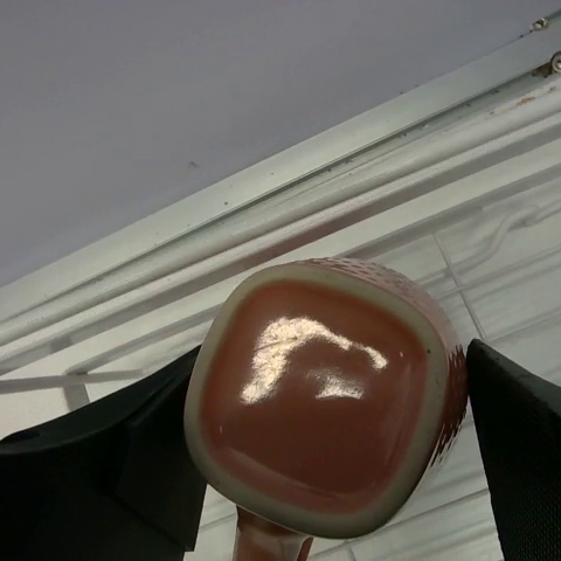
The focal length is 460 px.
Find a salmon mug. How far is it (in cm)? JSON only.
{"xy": [327, 396], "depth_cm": 9.1}
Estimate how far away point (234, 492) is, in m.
0.089
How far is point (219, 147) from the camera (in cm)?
24.8
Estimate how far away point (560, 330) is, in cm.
22.7
